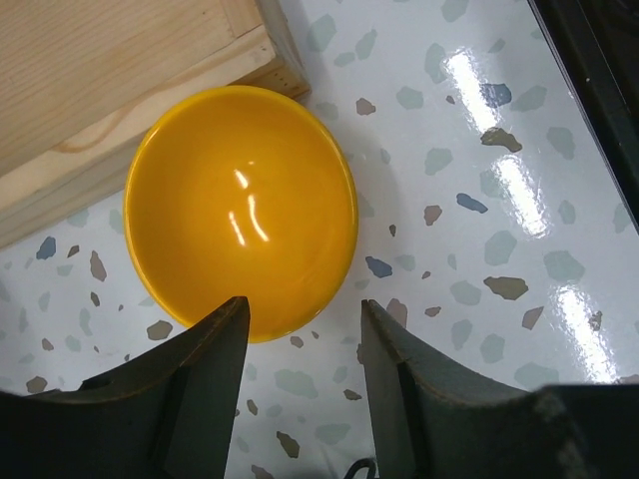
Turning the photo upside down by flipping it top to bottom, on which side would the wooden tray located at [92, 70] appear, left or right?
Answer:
left
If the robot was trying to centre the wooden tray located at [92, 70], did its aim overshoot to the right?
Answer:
yes
